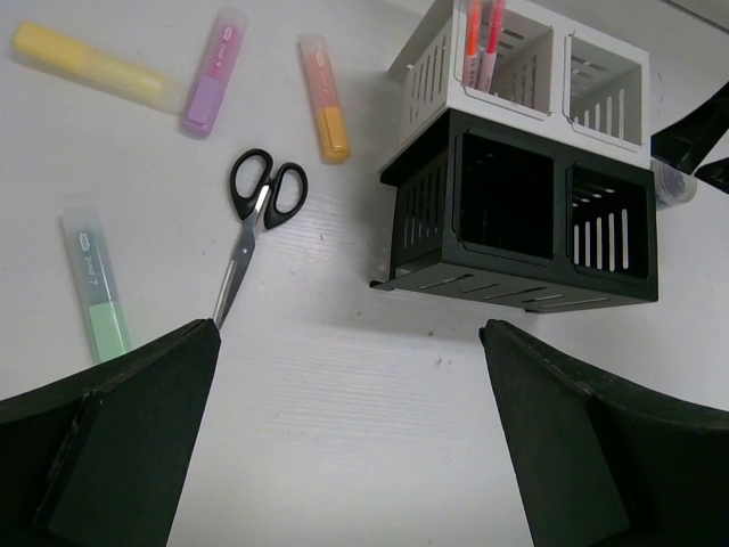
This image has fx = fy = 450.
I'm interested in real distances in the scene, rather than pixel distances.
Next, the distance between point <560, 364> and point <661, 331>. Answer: 505 mm
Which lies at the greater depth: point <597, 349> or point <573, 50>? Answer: point <597, 349>
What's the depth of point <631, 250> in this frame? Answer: 349 mm
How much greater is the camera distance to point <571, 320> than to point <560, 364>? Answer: 366 mm
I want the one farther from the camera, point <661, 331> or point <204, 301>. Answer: point <661, 331>
